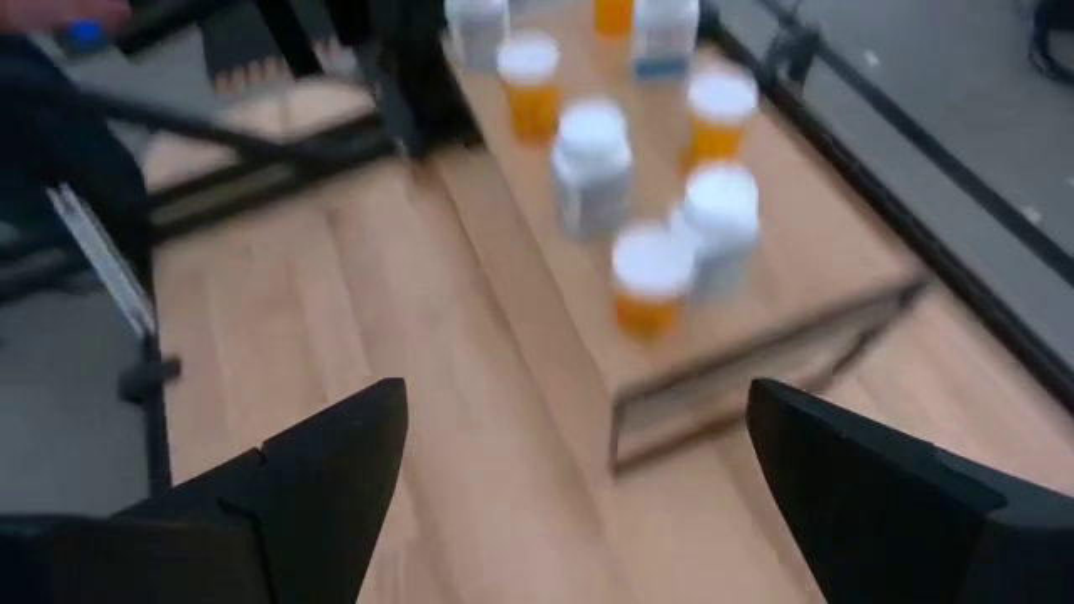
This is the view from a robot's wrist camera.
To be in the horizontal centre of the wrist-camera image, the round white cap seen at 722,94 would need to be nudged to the left.
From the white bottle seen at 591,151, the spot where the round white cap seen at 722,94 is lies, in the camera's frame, 9.0 centimeters to the right, 4.8 centimeters up and 3.4 centimeters forward.
